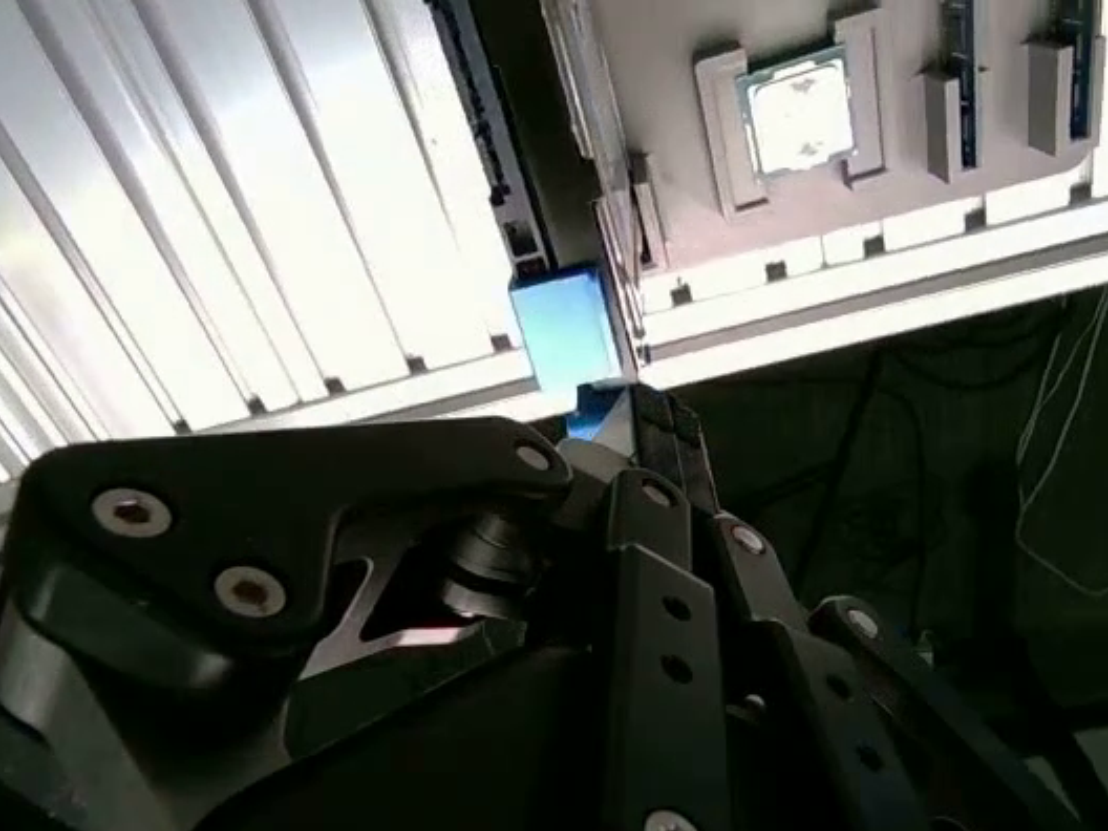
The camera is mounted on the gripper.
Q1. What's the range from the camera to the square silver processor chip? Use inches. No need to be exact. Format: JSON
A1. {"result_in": 11}

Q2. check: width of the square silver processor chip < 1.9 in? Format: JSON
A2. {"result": true}

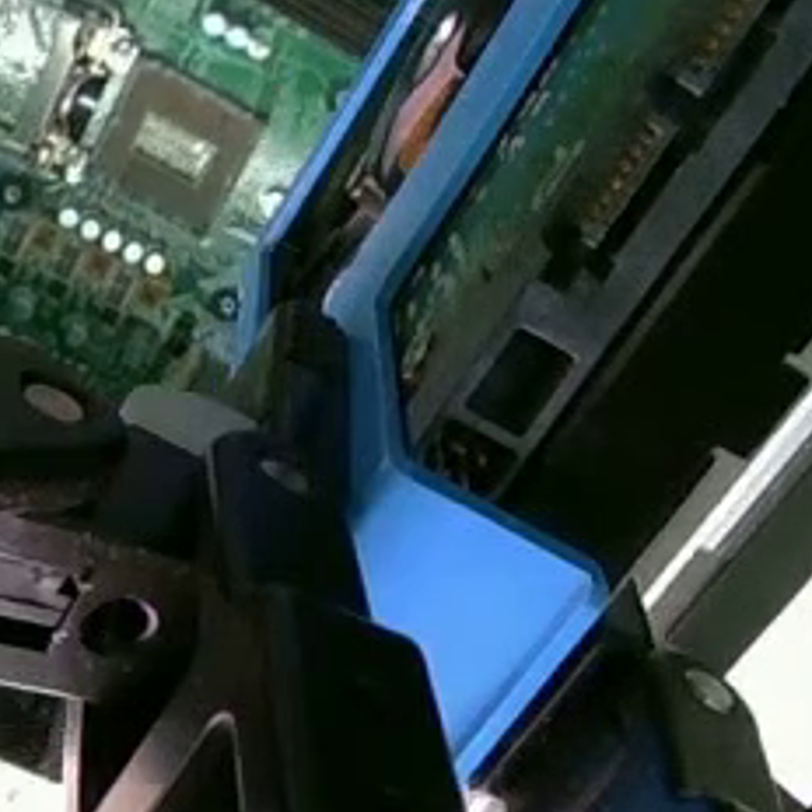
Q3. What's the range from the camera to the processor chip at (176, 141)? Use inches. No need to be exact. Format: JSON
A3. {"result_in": 16}

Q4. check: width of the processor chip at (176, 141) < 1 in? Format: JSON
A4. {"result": false}

